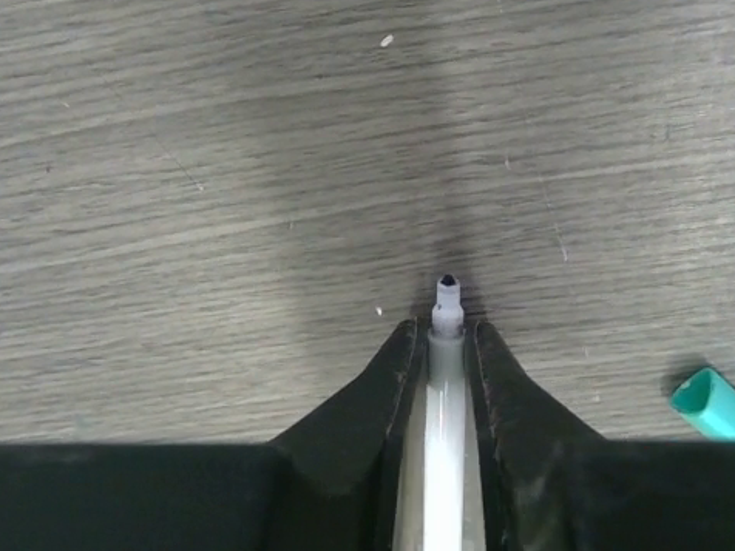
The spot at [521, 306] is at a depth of 0.144 metres.
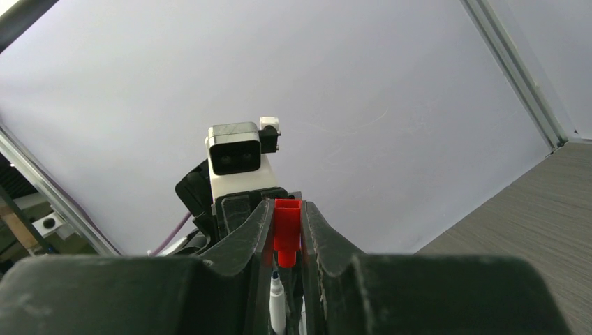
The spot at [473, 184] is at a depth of 0.739 metres.
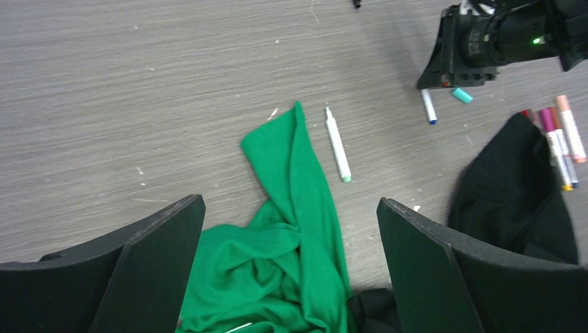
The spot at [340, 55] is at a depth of 0.469 metres.
